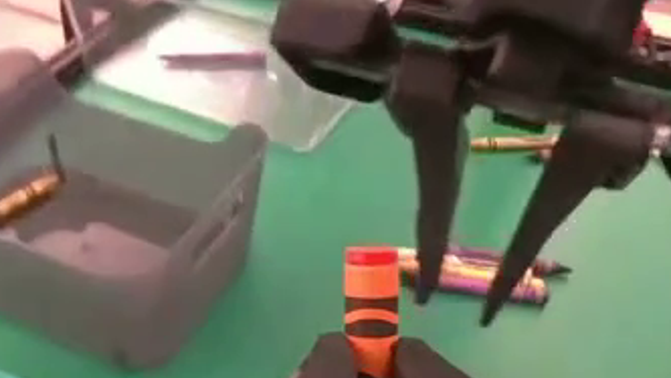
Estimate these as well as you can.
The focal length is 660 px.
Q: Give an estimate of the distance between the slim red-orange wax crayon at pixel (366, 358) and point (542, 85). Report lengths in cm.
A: I get 16.2cm.
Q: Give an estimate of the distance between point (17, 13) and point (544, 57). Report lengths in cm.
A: I get 261.4cm.
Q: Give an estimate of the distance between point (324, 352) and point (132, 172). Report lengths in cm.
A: I get 36.2cm.
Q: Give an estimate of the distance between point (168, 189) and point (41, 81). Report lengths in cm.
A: I get 10.5cm.
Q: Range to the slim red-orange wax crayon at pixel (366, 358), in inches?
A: Looks like 3.8in.
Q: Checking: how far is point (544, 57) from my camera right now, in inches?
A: 9.0in from the camera.
